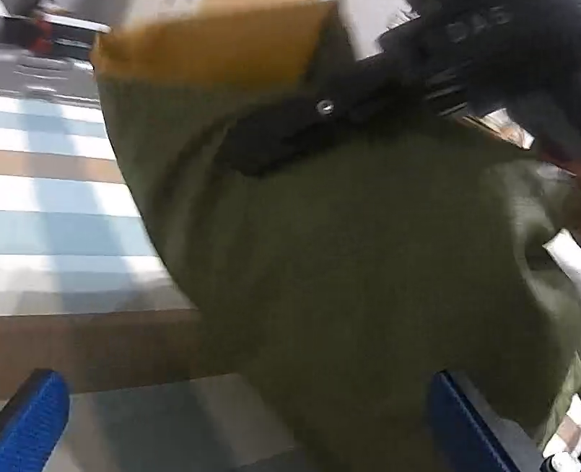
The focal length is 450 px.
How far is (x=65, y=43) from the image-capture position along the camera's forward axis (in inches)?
44.89

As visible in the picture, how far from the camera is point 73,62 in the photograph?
3.906 feet

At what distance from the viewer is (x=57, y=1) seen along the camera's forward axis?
1530 millimetres

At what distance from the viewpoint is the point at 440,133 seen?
14.6 centimetres

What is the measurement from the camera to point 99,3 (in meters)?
1.547

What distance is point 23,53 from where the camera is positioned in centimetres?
112.2
